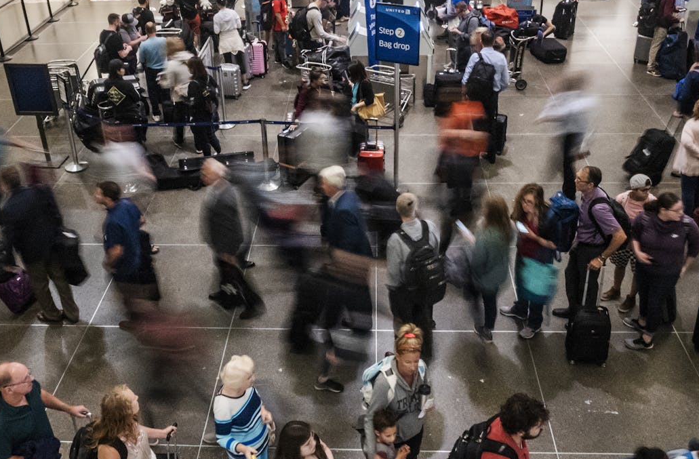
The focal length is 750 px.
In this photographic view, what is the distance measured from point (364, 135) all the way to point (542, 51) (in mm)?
6026

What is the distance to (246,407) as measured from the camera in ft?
14.9

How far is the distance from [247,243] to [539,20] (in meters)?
8.79

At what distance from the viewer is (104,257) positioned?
8.03 meters

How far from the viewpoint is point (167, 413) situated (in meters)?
6.10

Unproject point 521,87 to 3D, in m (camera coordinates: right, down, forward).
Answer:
(2.93, -2.41, 12.81)

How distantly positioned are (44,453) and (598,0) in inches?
693

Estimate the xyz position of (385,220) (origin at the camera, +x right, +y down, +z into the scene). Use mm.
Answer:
(340, -89, 7114)

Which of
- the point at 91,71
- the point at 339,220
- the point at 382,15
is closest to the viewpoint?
the point at 339,220

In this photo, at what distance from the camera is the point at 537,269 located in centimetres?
627

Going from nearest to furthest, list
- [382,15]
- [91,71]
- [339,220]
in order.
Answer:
[339,220]
[382,15]
[91,71]

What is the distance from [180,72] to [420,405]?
266 inches

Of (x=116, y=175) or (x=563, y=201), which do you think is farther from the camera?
(x=116, y=175)

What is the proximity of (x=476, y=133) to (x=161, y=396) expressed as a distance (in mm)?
3938

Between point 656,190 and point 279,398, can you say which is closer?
point 279,398

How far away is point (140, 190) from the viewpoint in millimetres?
9637

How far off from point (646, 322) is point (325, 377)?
2.90 metres

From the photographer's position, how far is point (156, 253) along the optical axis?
8.31 m

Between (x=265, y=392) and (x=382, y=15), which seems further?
(x=382, y=15)

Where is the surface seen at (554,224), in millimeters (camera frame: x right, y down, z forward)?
(1700, -39, 6219)

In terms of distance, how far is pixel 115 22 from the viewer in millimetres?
12005

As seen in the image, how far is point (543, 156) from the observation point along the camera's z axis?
10.3 m

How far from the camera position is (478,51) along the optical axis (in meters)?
9.95
